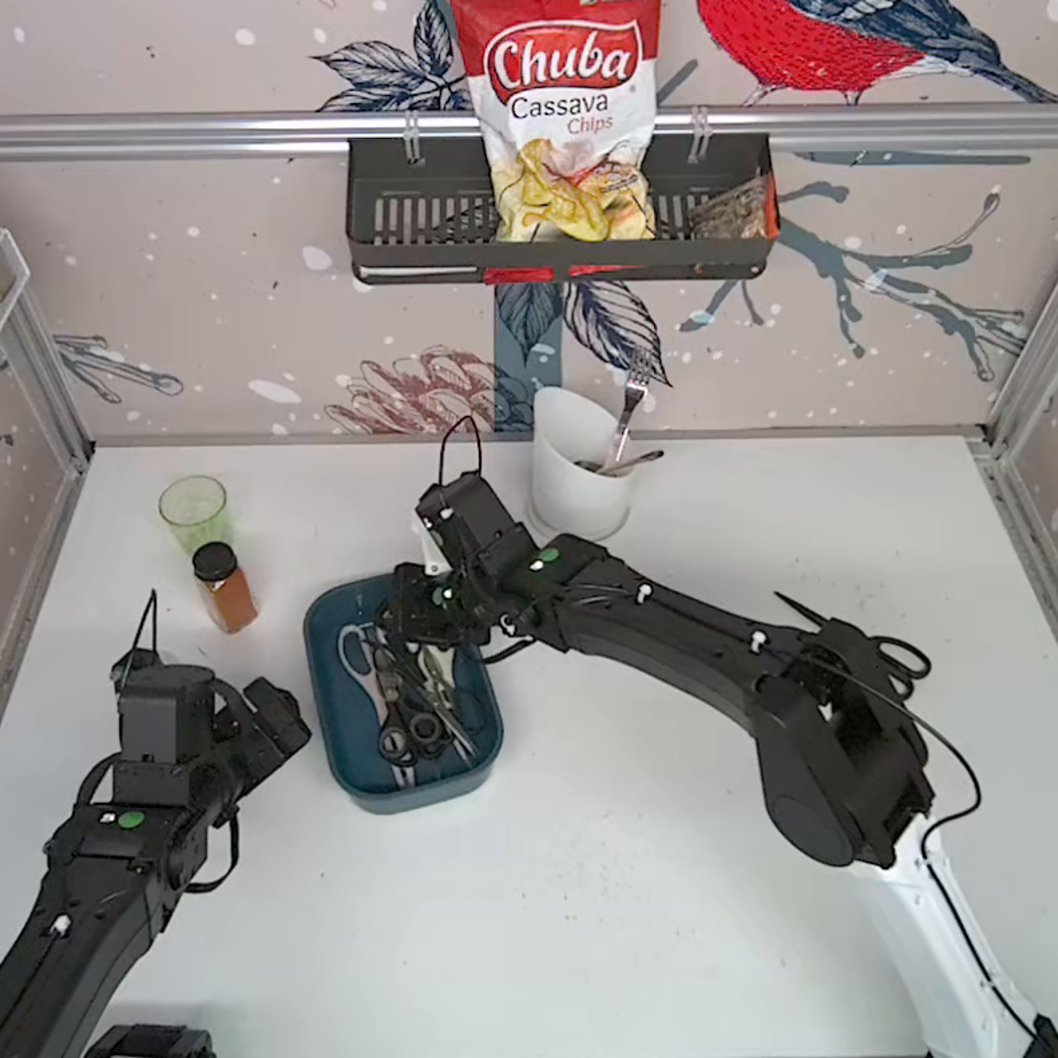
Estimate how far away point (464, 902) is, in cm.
88.0
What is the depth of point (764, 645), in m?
0.61
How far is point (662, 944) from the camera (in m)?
0.85
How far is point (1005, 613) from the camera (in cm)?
106.9
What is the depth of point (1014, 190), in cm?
104.5
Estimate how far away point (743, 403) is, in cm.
124.4
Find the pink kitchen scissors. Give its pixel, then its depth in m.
(361, 646), 1.017 m
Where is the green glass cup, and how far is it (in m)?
(198, 508), 1.116 m
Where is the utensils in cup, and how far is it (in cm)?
(615, 462), 108.9 cm
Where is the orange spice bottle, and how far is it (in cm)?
(226, 587), 100.2 cm
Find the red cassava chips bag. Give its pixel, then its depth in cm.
(562, 98), 83.3 cm
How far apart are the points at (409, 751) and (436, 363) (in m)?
0.50
